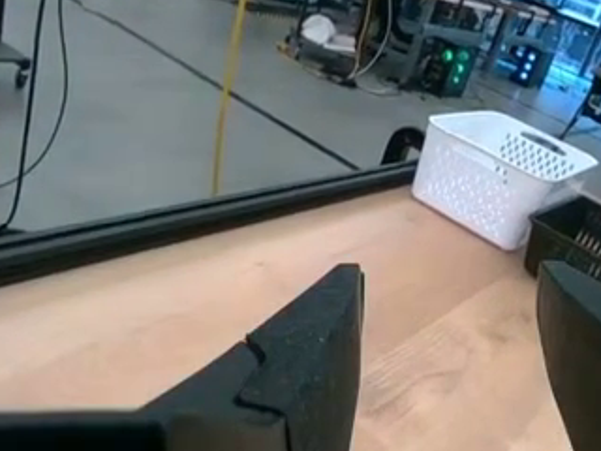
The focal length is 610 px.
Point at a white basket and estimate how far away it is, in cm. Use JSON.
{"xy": [494, 170], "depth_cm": 58.0}
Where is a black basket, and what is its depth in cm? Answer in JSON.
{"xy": [592, 226], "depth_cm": 66.6}
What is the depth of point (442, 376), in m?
0.386
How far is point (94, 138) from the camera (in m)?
2.395
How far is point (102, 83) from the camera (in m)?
2.946
